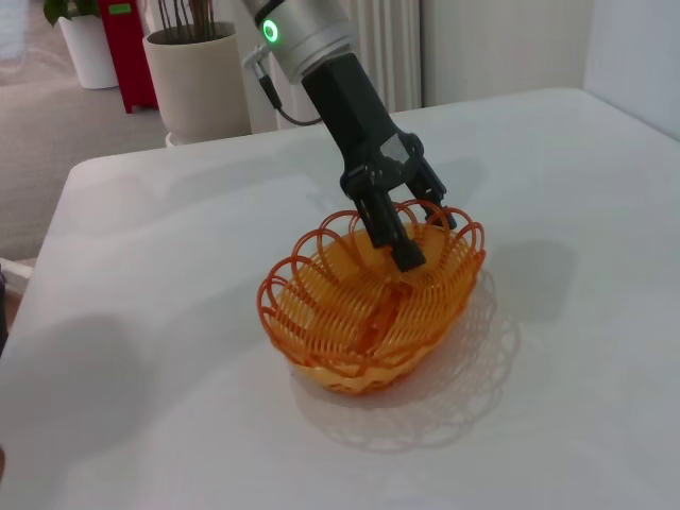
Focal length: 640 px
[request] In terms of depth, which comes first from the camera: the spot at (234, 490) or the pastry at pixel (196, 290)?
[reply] I can't find the pastry in this picture.
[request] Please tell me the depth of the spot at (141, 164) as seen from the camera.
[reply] 66.7 centimetres
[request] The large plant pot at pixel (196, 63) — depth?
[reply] 151.8 centimetres
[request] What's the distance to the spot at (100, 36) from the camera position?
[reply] 232.5 centimetres
